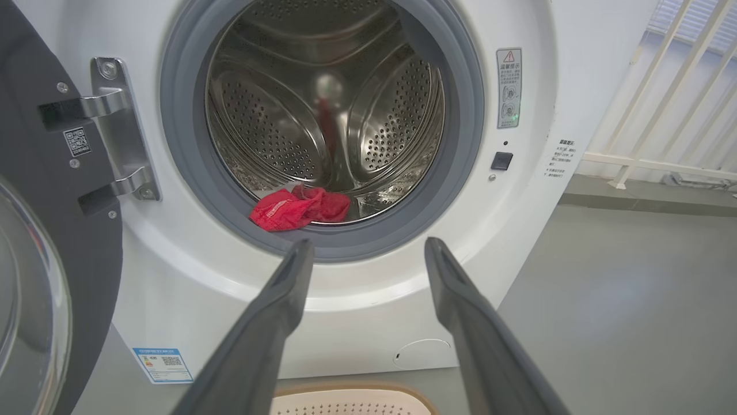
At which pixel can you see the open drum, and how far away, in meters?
[276,127], 0.613 meters

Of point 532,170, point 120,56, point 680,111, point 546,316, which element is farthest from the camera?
point 680,111

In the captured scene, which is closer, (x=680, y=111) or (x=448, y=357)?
(x=448, y=357)

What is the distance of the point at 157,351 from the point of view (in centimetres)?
41.8

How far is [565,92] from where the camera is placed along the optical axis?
0.934 feet

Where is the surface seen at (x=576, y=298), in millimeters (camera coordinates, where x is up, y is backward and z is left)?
(-274, -778, -587)

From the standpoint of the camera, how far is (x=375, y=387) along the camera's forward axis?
39.2 centimetres

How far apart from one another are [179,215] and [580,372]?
806 mm

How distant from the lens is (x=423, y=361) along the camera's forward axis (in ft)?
1.665

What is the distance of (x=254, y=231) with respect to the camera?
0.349 m

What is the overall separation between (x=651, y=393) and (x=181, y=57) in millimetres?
977

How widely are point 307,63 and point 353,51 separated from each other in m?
0.094

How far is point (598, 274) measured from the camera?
872 millimetres

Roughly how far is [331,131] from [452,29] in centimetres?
42.5

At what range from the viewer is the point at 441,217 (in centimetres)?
37.5

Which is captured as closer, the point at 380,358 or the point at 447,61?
the point at 447,61

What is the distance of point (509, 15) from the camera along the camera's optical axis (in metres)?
0.255

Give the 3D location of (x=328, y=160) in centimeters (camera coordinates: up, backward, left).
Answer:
(9.9, -67.9, 9.5)
